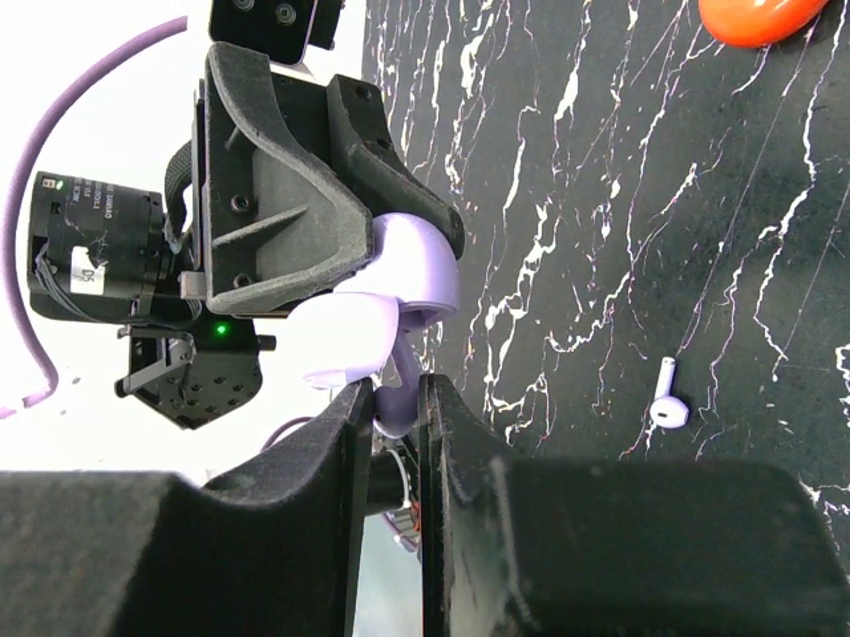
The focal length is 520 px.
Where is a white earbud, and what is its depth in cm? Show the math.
Pixel: (668, 412)
Endpoints: (669, 357), (669, 427)
Span in pixels = 427 − 357 = 70 px
Physical span ≈ 3.3 cm
Depth = focal length × physical span / span in pixels = 520 × 3.3 / 70 = 24.5 cm
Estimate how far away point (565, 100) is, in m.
0.30
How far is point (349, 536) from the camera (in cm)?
9.0
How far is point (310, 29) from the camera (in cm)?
23.2
